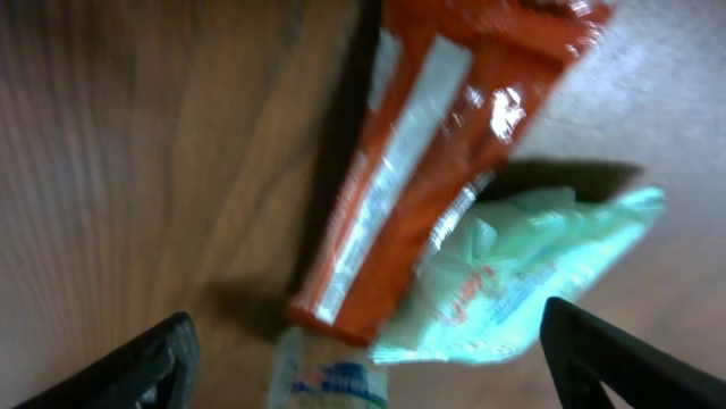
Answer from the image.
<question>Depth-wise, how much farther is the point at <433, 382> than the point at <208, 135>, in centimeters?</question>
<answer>14 centimetres</answer>
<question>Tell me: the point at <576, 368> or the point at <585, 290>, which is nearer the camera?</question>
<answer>The point at <576, 368></answer>
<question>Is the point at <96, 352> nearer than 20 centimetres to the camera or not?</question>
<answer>No</answer>
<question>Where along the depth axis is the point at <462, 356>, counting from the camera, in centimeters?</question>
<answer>19 centimetres</answer>
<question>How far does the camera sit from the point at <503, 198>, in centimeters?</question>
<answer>14 centimetres</answer>
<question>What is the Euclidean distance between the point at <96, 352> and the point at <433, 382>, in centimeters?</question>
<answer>25 centimetres</answer>
